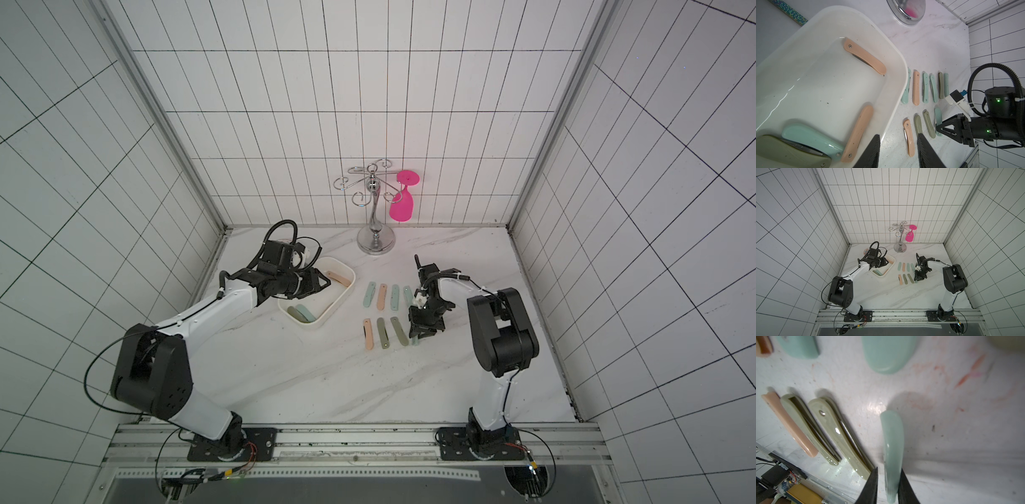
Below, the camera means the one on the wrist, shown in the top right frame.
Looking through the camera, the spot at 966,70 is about 57 centimeters away.
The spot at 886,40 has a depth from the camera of 18 centimeters.
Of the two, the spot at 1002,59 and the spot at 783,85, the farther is the spot at 1002,59.
